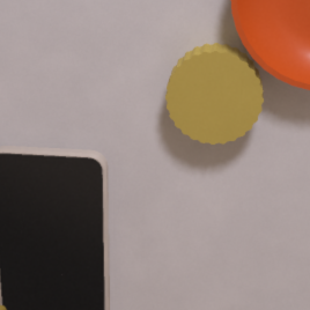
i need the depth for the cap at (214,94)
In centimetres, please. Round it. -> Roughly 36 cm
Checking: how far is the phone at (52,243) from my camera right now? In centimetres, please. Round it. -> Roughly 41 cm
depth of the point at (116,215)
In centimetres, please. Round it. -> Roughly 41 cm
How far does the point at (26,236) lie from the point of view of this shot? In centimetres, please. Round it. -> Roughly 41 cm
